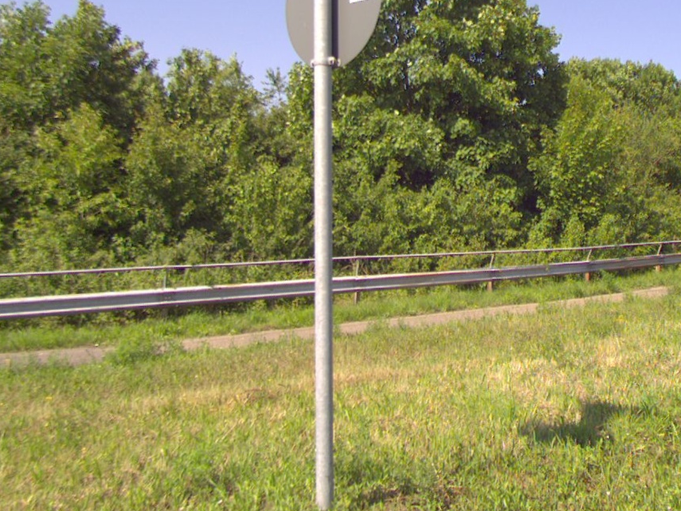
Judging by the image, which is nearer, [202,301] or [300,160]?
[202,301]

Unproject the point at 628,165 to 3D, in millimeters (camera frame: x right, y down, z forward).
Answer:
(10941, -3271, 28895)

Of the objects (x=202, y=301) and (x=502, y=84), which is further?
(x=502, y=84)

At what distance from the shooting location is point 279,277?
52.2 feet

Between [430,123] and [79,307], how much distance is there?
13.1m

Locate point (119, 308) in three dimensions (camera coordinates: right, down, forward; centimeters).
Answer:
(-365, 84, 1375)

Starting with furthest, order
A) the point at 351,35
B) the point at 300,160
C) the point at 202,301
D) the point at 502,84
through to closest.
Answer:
the point at 502,84
the point at 300,160
the point at 202,301
the point at 351,35

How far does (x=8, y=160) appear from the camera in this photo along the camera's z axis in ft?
58.2

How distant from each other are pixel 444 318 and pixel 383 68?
1079 cm

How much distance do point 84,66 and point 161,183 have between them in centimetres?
484

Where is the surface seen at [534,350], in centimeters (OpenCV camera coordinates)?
(217, 102, 864)

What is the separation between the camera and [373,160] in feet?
74.6

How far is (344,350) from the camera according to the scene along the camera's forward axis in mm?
10734

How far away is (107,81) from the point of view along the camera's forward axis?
62.9ft

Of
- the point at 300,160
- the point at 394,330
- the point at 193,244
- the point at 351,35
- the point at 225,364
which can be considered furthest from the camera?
the point at 300,160

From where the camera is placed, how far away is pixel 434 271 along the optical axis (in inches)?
774

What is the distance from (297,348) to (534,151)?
1594 centimetres

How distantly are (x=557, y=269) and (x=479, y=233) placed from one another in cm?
283

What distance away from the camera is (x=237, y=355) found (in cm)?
1061

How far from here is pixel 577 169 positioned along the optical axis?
77.4ft

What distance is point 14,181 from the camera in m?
15.7

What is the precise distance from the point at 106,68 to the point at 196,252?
19.9 feet

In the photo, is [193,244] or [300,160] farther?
[300,160]
